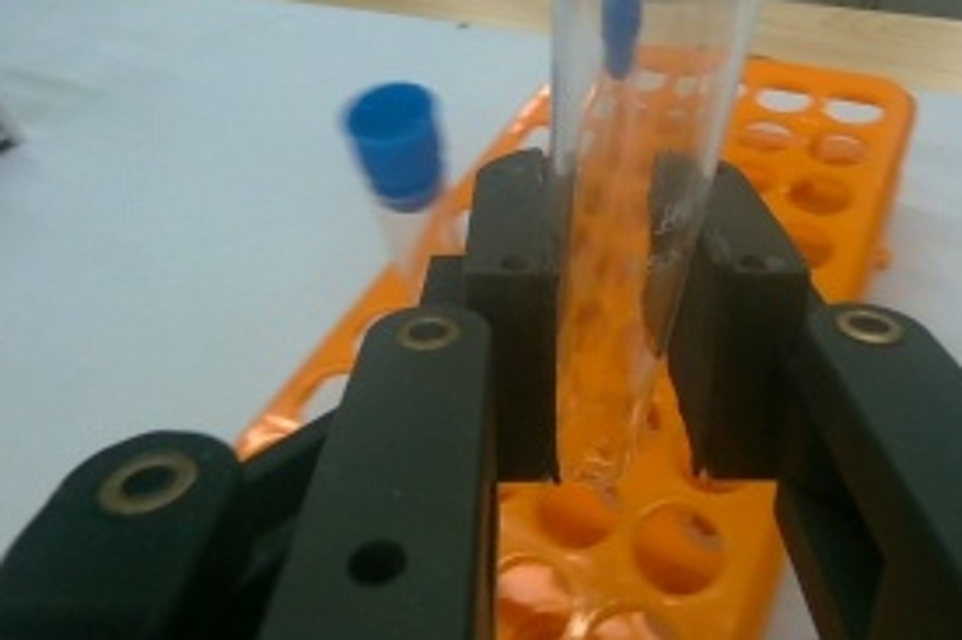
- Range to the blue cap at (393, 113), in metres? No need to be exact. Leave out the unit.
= 0.13
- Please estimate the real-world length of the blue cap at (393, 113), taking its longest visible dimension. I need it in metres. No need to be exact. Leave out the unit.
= 0.02
